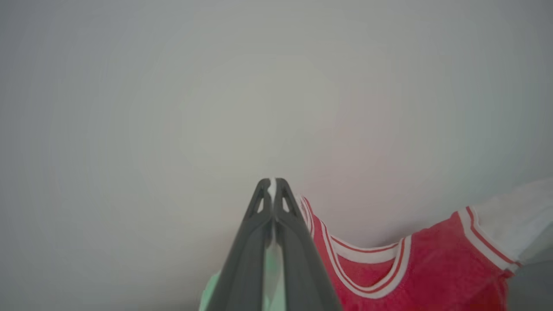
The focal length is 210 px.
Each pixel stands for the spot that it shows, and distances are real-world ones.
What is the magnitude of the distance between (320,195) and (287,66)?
0.467ft

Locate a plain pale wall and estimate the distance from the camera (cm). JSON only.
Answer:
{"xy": [172, 108], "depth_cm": 18.0}

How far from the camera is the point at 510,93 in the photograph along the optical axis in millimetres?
216

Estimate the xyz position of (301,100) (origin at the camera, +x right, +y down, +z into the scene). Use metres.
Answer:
(0.023, -0.057, 0.191)

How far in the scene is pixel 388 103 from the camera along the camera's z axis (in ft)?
0.667

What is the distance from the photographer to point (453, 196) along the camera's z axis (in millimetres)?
276

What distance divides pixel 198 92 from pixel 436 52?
0.215 metres

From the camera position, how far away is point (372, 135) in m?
0.217

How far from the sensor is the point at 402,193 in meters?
0.261

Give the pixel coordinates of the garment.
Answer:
[432,268]

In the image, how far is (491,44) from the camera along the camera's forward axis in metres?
0.193

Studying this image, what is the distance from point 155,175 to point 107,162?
4.4 centimetres

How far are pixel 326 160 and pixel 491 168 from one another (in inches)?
9.06

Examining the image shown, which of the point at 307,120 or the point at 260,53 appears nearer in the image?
the point at 260,53

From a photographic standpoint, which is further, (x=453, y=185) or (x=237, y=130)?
(x=453, y=185)

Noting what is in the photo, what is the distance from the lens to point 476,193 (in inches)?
11.01

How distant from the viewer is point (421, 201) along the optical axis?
27.2 cm

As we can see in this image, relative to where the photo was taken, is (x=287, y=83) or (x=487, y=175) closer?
(x=287, y=83)

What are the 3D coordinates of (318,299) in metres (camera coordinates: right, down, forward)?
(0.011, 0.035, 0.053)
